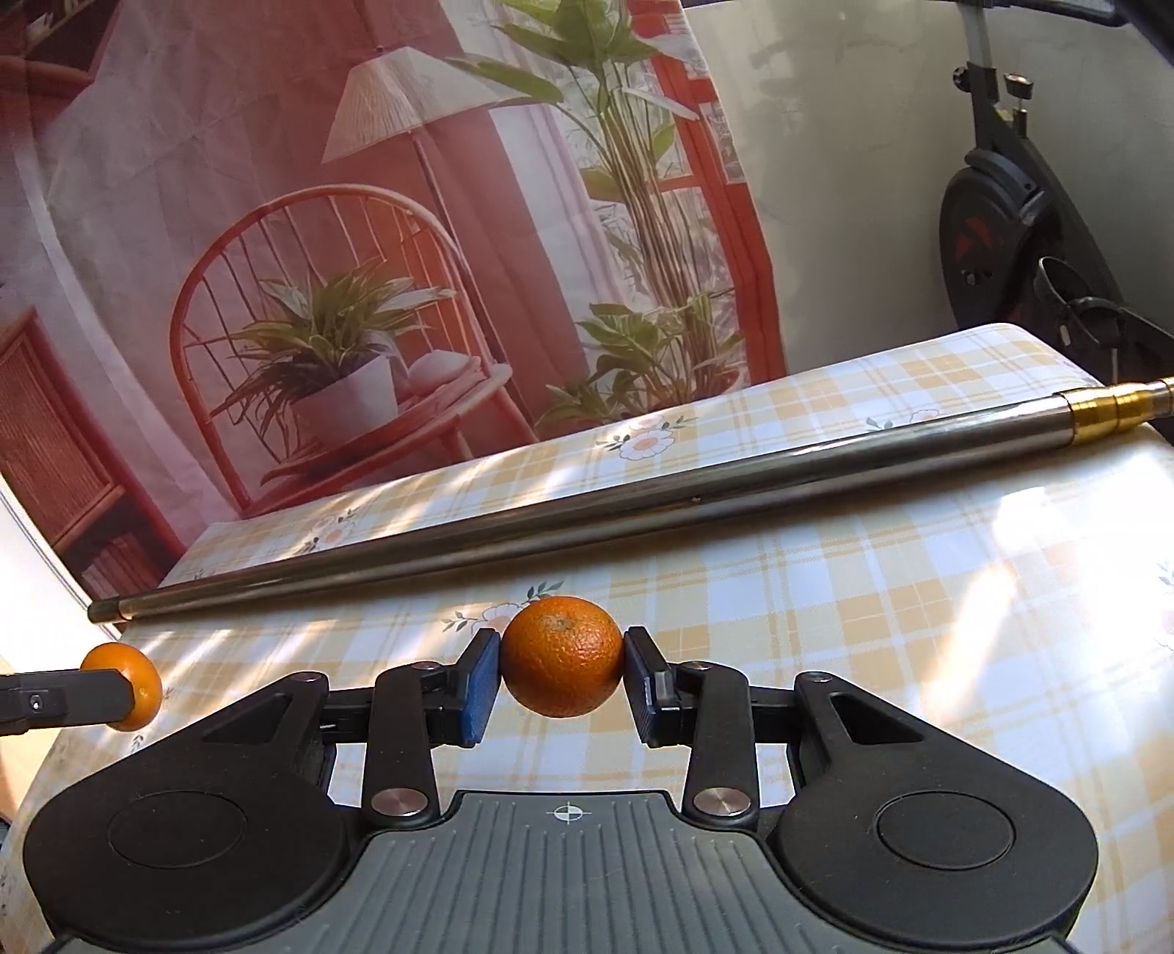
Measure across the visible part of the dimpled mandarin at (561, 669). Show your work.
Real span: about 3.0 cm
Opposite edges: (561, 596), (561, 717)
Span in the image = 717 - 596 = 121 px
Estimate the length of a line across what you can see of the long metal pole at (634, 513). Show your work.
Real span: about 2.7 cm
Opposite edges: (628, 484), (639, 535)
Span in the image = sqrt((639 - 628)^2 + (535 - 484)^2) = 52 px
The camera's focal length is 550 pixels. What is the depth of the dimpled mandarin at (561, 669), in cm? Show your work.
Depth = focal length * real span / span in the image = 550 * 3.0 / 121 = 13.6 cm
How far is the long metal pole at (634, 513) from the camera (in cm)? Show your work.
Depth = focal length * real span / span in the image = 550 * 2.7 / 52 = 28.6 cm
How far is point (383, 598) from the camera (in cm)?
33.3
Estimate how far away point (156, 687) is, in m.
0.155
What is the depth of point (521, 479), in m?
0.393
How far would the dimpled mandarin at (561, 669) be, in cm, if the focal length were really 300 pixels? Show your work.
Depth = focal length * real span / span in the image = 300 * 3.0 / 121 = 7.4 cm
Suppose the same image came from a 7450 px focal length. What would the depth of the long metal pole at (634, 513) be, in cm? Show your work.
Depth = focal length * real span / span in the image = 7450 * 2.7 / 52 = 386.8 cm
